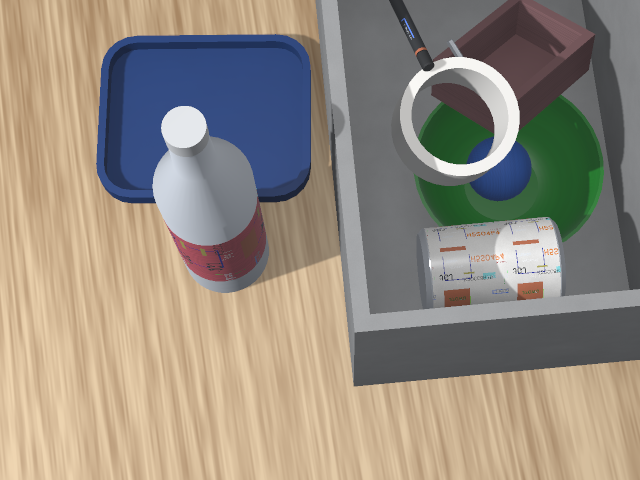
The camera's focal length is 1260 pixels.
Compare the depth of the spot at pixel (134, 143) and the spot at pixel (500, 154). Which is farther? spot at pixel (134, 143)
depth of the tray seen at (519, 57)
(in centimeters) Just the number. 110.8
How far does the ball seen at (502, 175) lie from the point of view of this shot (centimeters)? Just the number. 107.1
Depth estimate for the spot at pixel (567, 175), please. (in centimeters) Just the number. 111.1
what depth is the spot at pixel (554, 108) at
(in centimeters) Just the number. 110.4
